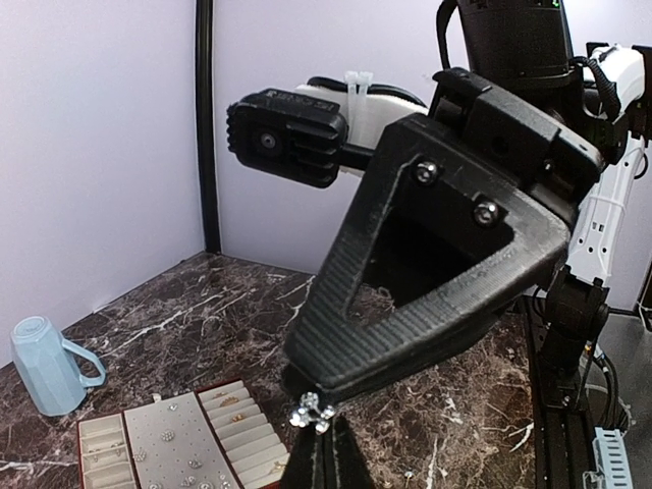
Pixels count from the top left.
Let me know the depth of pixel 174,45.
Maybe 64.1 centimetres.

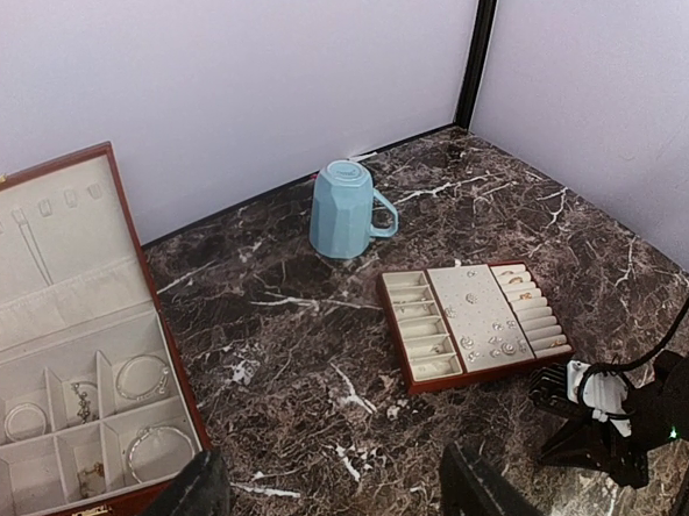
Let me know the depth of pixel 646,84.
Maybe 55.6 centimetres.

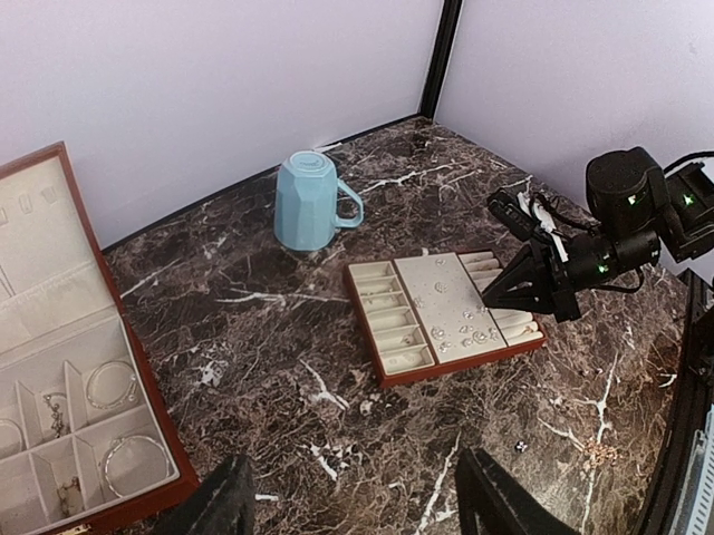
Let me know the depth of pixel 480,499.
Maybe 6.6 centimetres.

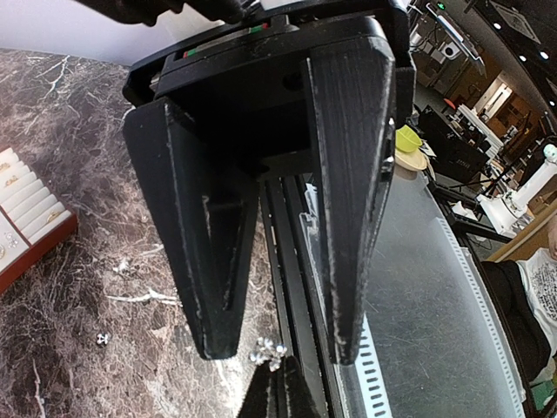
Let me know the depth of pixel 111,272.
Maybe 26.5 centimetres.

